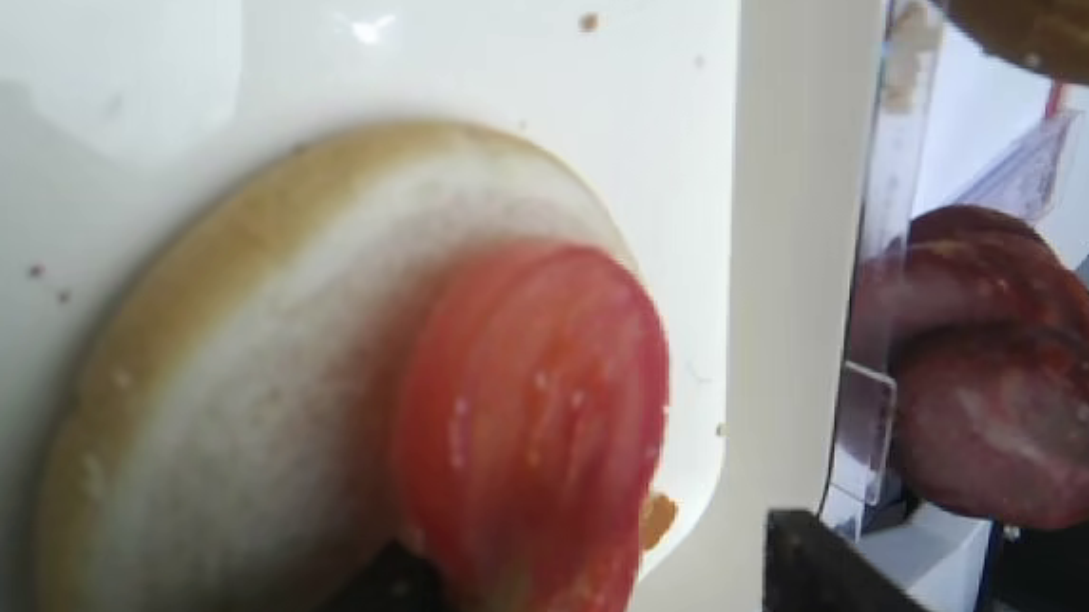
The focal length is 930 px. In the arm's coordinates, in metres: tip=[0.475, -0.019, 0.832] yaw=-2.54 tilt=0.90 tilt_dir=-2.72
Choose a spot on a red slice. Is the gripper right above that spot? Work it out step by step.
Red slice: pixel (534, 386)
Where the gripper would land: (603, 570)
Offset right in the picture ≈ -0.007 m
Offset up in the picture ≈ 0.030 m
Picture right, in the arm's axes = (cos(yaw), sin(yaw)) = (cos(-2.54), sin(-2.54)) = (-0.824, -0.566)
Picture up, in the arm's axes = (-sin(yaw), cos(yaw)) = (0.566, -0.824)
Move = offset right × picture right + offset up × picture up = -0.007 × (-0.824, -0.566) + 0.030 × (0.566, -0.824) = (0.023, -0.021) m
Goal = tip + move = (0.475, -0.019) + (0.023, -0.021) = (0.498, -0.040) m
Length of the move = √(0.023² + (-0.021)²) = 0.031 m
Lined up (within 0.02 m)? 0.031 ≥ 0.02, so no
